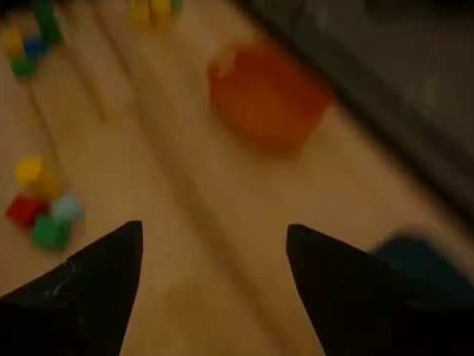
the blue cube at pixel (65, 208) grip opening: 0.032 meters
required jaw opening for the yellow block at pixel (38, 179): 0.033 meters
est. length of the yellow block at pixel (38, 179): 0.058 meters
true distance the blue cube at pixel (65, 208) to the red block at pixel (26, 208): 0.042 meters
